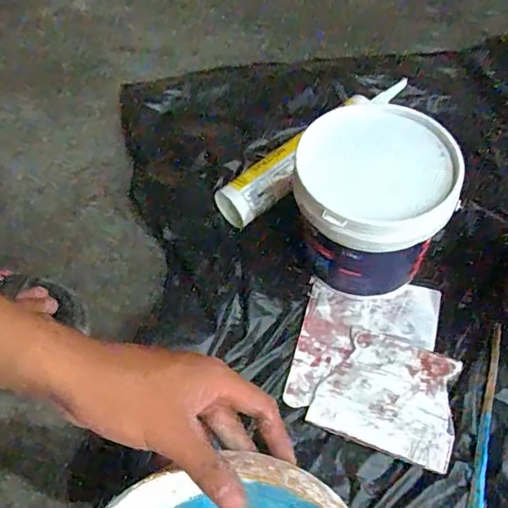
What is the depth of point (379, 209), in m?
0.441
